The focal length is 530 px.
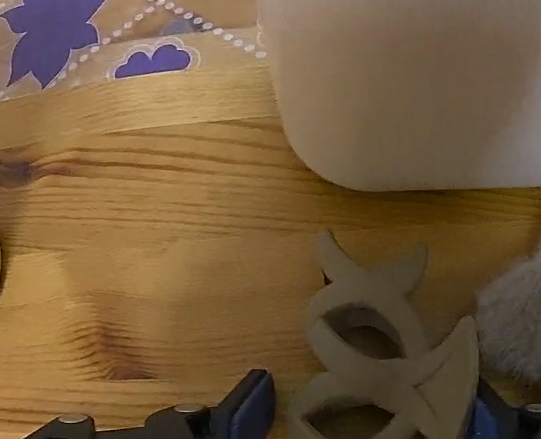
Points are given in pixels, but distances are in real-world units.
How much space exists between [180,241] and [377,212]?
0.232 ft

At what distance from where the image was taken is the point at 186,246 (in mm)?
187

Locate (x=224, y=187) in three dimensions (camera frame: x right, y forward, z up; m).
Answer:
(-0.017, 0.195, 0.012)

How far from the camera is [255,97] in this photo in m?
0.21

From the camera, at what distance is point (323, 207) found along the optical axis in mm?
189

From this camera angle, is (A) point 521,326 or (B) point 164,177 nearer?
(A) point 521,326

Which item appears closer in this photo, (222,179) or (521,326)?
(521,326)

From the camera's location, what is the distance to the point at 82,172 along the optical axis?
20.4 centimetres

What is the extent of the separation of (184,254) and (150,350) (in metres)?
0.04

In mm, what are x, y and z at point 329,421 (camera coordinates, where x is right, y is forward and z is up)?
(17, 154, -62)

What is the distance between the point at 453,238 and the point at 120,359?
4.88 inches

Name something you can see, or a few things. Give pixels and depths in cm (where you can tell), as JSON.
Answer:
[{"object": "wooden table", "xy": [117, 219], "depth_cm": 19.5}, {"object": "beige basket", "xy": [509, 76]}]

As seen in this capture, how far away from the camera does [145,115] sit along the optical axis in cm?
20.9

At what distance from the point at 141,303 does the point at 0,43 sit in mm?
163

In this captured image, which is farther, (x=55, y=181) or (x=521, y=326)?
(x=55, y=181)

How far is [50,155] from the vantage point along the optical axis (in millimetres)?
208

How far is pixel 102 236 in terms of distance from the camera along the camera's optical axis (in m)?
0.19

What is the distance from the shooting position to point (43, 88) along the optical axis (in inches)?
8.73
